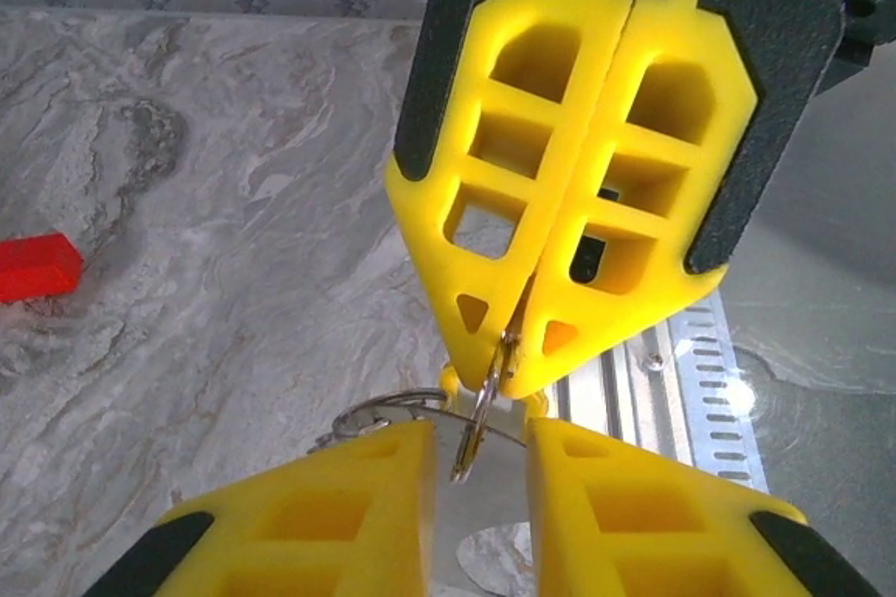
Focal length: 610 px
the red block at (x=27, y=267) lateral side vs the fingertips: Left
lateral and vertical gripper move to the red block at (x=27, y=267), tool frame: 0.289 m left and 0.119 m down
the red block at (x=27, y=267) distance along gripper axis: 0.265 m
